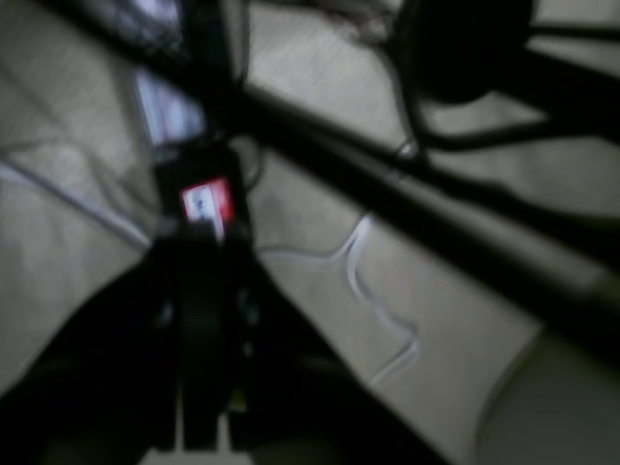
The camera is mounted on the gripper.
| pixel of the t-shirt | No t-shirt visible. |
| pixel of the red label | column 208, row 201 |
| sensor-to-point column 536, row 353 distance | 1254 millimetres. |
